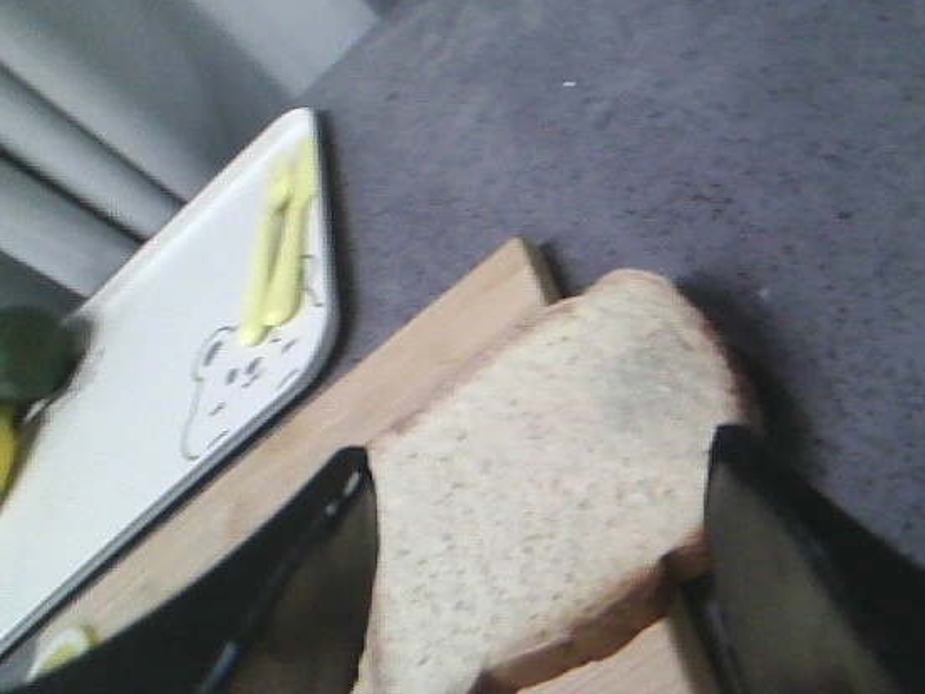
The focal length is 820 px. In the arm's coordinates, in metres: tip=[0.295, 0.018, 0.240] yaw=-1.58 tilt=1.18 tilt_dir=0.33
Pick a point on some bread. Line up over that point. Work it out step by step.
Bread: at (542, 492)
Where the gripper would land: (910, 682)
Gap right in the picture ≈ -0.078 m
Gap up in the picture ≈ 0.058 m
Picture right, in the arm's axes = (cos(yaw), sin(yaw)) = (cos(-1.58), sin(-1.58)) = (-0.009, -1.000)
Picture up, in the arm's axes = (-sin(yaw), cos(yaw)) = (1.000, -0.009)
Move = gap right × picture right + gap up × picture up = -0.078 × (-0.009, -1.000) + 0.058 × (1.000, -0.009) = (0.059, 0.077) m
Goal = tip + move = (0.295, 0.018) + (0.059, 0.077) = (0.354, 0.095) m
Distance to move = √(0.059² + 0.077²) = 0.097 m
Lined up before the move (within 0.02 m)? 0.097 ≥ 0.02, so no
